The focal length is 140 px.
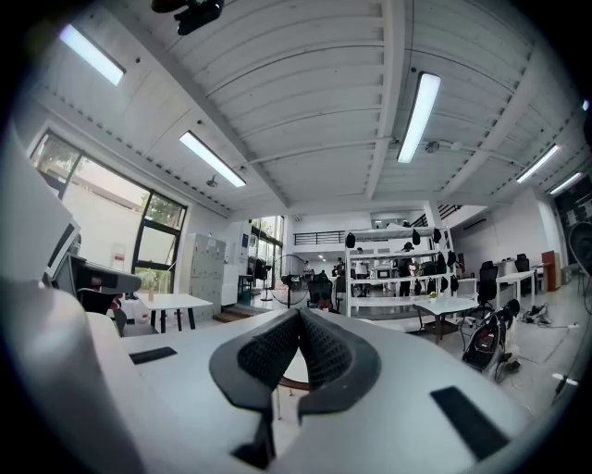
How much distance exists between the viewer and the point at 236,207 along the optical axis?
4.24 metres

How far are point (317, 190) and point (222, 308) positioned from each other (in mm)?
4065

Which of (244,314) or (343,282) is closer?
(244,314)

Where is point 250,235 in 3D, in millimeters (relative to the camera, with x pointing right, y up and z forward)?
(-1993, -31, 5567)

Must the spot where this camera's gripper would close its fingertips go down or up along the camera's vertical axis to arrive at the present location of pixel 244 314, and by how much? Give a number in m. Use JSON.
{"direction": "down", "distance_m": 1.951}

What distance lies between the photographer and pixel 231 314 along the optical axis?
10.578 ft

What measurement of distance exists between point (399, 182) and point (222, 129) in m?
3.60

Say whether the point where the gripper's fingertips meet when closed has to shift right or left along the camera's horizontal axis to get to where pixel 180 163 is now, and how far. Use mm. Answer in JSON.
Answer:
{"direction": "left", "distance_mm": 2402}

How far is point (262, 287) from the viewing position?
20.521 feet

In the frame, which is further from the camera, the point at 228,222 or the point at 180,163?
the point at 228,222

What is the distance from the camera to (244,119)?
5.157 ft

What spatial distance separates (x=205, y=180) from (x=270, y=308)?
363.6cm

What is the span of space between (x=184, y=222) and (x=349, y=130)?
4228 mm

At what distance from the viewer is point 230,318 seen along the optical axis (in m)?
2.90

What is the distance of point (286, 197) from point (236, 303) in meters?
3.46

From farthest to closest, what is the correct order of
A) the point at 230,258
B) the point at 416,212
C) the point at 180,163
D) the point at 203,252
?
the point at 416,212 > the point at 230,258 > the point at 203,252 > the point at 180,163

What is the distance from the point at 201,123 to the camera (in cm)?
148.2

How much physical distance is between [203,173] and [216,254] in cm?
202.2

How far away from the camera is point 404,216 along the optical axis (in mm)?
6601

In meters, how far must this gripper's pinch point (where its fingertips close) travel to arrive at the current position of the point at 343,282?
4.13

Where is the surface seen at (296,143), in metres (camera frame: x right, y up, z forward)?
(-0.041, 1.461, 2.030)

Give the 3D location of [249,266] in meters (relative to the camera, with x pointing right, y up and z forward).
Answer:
(-1.987, -1.253, 5.377)

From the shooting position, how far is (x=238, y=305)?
3.71 metres

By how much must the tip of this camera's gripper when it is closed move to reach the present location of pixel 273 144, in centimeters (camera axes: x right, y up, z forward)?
(-41.1, 152.0, 194.0)

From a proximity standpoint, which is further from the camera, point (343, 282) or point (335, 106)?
point (343, 282)

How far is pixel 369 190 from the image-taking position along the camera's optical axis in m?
2.98

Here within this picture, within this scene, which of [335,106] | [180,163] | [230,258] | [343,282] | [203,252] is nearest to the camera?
[335,106]
